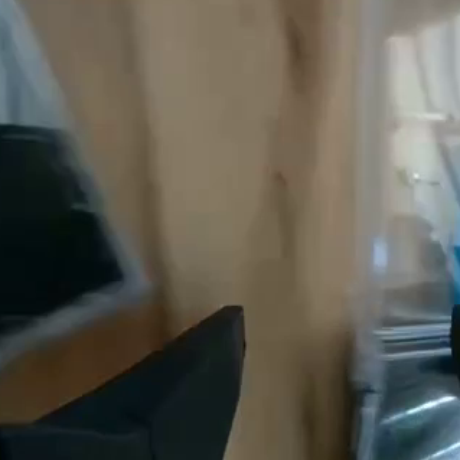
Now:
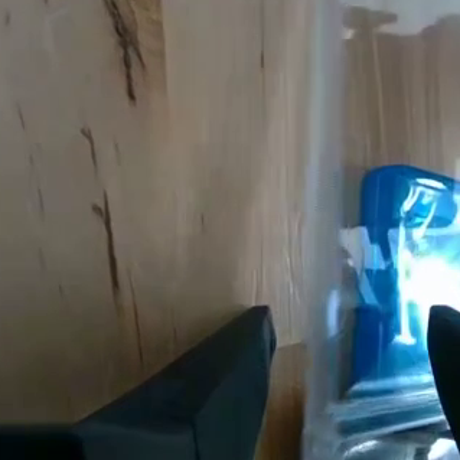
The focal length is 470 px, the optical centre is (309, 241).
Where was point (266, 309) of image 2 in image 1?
on the gripper
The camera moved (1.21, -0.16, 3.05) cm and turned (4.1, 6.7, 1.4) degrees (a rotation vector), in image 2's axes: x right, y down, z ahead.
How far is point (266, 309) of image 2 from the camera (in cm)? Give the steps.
Match in image 1: it moves with the camera, so can't triangulate
Depth by eye ≈ 10.3 cm
